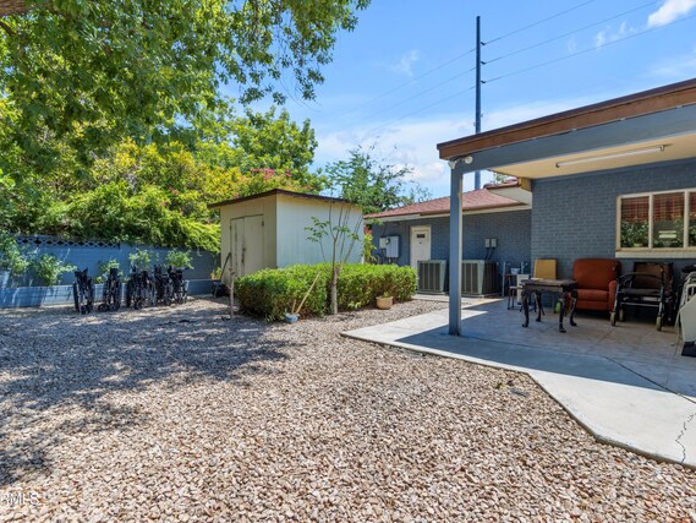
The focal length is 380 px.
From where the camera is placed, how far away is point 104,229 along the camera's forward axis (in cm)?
1012

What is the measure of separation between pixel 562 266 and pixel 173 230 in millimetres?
10265

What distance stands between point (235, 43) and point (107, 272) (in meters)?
6.82

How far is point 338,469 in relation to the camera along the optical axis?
2.18m

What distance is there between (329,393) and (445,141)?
397 cm

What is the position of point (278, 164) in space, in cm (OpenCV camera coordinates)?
(-403, -557, 2185)

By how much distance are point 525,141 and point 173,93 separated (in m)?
4.47

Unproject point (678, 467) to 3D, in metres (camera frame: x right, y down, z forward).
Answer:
(1.88, 1.17, 2.19)

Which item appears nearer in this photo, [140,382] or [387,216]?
[140,382]

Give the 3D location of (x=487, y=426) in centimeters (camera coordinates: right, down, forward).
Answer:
(100, 118, 274)

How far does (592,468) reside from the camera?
220cm

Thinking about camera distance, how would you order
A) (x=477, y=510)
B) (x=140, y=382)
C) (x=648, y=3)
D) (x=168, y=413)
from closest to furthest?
1. (x=477, y=510)
2. (x=168, y=413)
3. (x=140, y=382)
4. (x=648, y=3)

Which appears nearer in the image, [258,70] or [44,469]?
[44,469]

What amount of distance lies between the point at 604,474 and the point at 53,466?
3.14m

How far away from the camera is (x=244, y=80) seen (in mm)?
7715

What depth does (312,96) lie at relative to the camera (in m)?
8.07

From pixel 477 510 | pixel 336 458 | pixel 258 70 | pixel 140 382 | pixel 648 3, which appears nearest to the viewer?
pixel 477 510

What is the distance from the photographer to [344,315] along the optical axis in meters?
7.73

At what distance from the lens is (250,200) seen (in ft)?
32.2

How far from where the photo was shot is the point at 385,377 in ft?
12.6

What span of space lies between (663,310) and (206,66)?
791 cm

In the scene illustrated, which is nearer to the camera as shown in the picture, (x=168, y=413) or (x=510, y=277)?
(x=168, y=413)

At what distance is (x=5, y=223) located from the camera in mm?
8764
